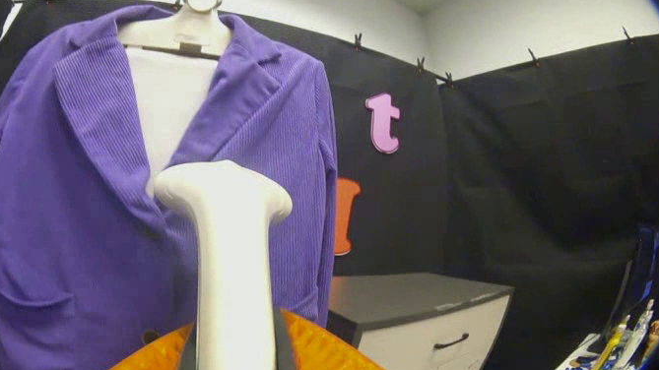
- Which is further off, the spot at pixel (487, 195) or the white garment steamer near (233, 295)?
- The spot at pixel (487, 195)
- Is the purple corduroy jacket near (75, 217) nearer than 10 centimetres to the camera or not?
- No
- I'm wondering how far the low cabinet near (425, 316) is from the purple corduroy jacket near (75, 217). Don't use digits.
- Fifty-one centimetres
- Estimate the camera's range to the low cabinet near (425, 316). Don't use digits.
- Forty-eight centimetres
